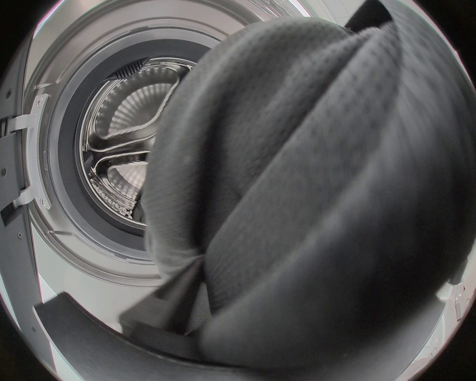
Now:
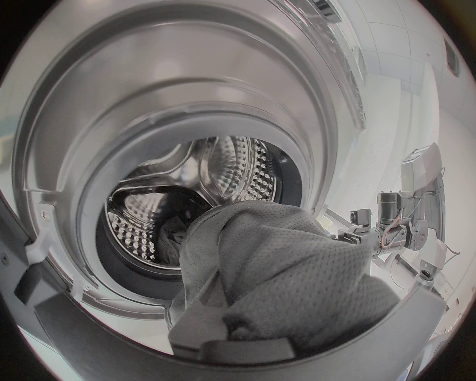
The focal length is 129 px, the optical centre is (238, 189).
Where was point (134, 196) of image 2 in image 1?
[117, 165]
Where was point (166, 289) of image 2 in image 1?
[124, 235]
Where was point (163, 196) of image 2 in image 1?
[144, 165]
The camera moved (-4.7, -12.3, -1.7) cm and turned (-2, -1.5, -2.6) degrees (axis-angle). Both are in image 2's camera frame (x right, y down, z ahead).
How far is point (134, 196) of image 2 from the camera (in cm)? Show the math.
Same point in image 1: (117, 165)
Lens distortion: too large to triangulate
Estimated depth: about 33.0 cm
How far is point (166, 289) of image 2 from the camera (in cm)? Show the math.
Same point in image 1: (124, 235)
Lens distortion: too large to triangulate
Estimated depth: about 17.8 cm
